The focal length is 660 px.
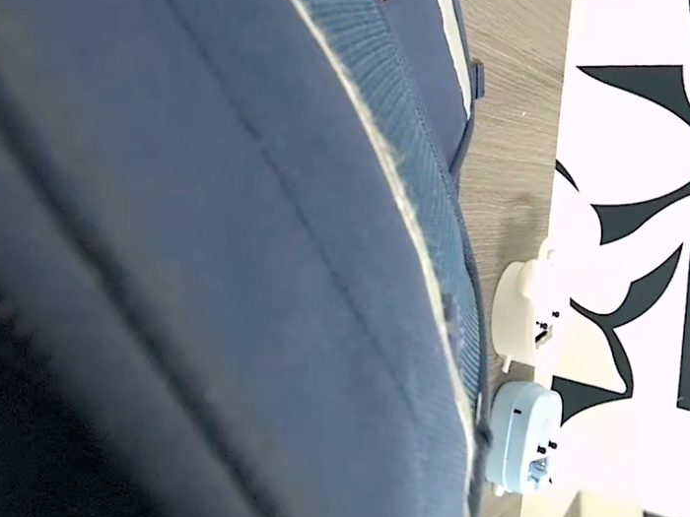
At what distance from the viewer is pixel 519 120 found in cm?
59.2

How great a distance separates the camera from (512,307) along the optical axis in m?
0.575

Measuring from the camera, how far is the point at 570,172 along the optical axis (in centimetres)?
72.6

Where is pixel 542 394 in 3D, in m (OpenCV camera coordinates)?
(0.184, 0.116, 0.611)

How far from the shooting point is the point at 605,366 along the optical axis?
0.710 m

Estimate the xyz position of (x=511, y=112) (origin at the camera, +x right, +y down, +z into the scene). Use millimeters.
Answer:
(148, -122, 576)

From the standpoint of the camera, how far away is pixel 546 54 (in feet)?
2.047

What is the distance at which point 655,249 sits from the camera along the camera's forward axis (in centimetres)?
67.6

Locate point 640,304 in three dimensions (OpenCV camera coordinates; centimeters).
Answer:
(31.1, 4.4, 68.7)

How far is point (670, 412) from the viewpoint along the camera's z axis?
0.672 meters

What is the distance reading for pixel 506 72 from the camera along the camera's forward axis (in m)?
0.562

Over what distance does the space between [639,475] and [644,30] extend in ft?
1.431

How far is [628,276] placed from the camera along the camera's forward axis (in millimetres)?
692
